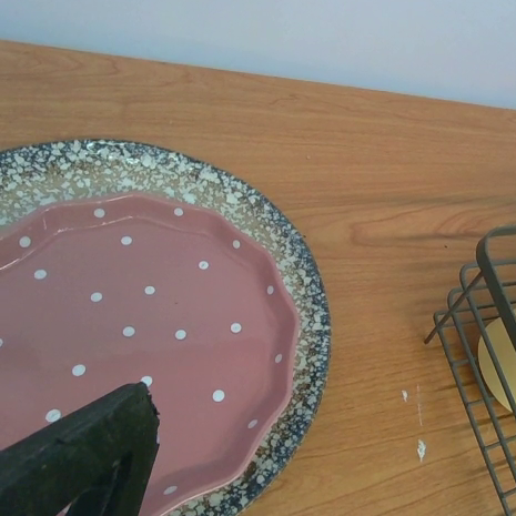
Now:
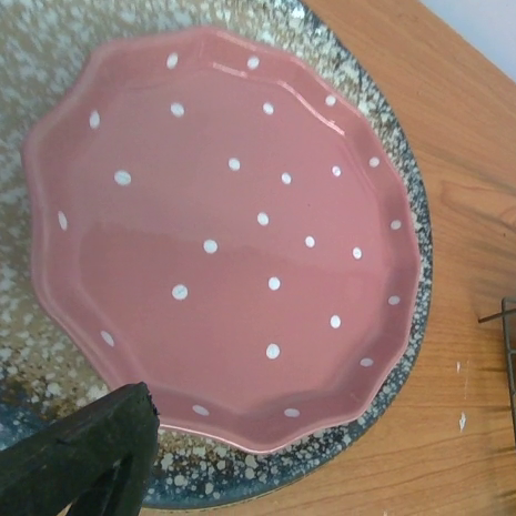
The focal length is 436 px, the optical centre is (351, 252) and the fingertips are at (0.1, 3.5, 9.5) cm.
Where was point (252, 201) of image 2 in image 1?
[116, 320]
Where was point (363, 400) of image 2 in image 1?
[241, 461]
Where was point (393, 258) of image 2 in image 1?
[274, 319]
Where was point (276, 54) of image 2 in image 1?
[120, 197]
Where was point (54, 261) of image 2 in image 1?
out of view
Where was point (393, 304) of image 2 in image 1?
[278, 362]
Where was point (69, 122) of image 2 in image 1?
out of view
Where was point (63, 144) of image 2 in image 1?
out of view
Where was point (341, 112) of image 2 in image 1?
[194, 217]
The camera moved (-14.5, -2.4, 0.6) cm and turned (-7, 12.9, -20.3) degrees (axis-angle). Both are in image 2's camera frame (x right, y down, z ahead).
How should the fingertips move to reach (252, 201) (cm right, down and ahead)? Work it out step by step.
In image 1: (116, 320)
Lens distortion: small
With the camera's turn undone = (116, 320) rotated by (7, -12.9, 20.3) degrees = (-30, 155)
Disparity in x = -30 - 252 = -282 px
Pixels from centre = -30 - 351 = -381 px
Depth = (focal length * move right - pixels from centre * move ahead) / disparity = (436 * (-14.5) - (-381) * 0.6) / (-282) = (-6322 - (-228.6)) / (-282) = -6093.4 / (-282) = 21.6 cm
Right of the camera = (x - centre x) * depth / focal length = (252 - 351) * 21.6 / 436 = -4.9 cm
Down from the camera = (y - centre y) * depth / focal length = (201 - 252) * 21.6 / 436 = -2.5 cm
Offset = (right, down, depth) - fingertips = (-4.9, -2.5, 21.6) - (0.1, 3.5, 9.5) = (-5.0, -6.0, 12.1) cm
Would closing now pinch that exact spot? no
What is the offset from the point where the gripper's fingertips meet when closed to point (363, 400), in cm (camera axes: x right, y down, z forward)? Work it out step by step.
In image 1: (241, 461)
Lens distortion: small
With the camera's turn undone = (241, 461) rotated by (7, -12.9, 20.3) degrees = (75, 347)
Disparity in x = 75 - 363 = -288 px
Pixels from centre = 75 - 351 = -276 px
Depth = (focal length * move right - pixels from centre * move ahead) / disparity = (436 * (-14.5) - (-276) * 0.6) / (-288) = (-6322 - (-165.6)) / (-288) = -6156.4 / (-288) = 21.4 cm
Right of the camera = (x - centre x) * depth / focal length = (363 - 351) * 21.4 / 436 = 0.6 cm
Down from the camera = (y - centre y) * depth / focal length = (400 - 252) * 21.4 / 436 = 7.3 cm
Offset = (right, down, depth) - fingertips = (0.6, 7.3, 21.4) - (0.1, 3.5, 9.5) = (0.5, 3.8, 11.9) cm
Would closing now pinch that exact spot? no
